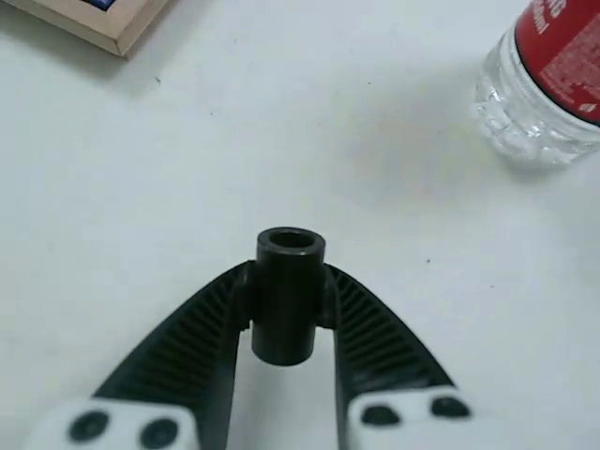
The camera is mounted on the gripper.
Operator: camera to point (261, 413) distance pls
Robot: The camera is 18 centimetres from point (261, 413).
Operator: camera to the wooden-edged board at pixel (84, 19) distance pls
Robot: The camera is 20 centimetres from the wooden-edged board at pixel (84, 19).
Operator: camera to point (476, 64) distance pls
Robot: The camera is 25 centimetres from point (476, 64).
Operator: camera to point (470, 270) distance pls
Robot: The camera is 21 centimetres from point (470, 270).
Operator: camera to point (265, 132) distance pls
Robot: The camera is 22 centimetres from point (265, 132).
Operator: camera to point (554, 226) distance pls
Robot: The camera is 23 centimetres from point (554, 226).
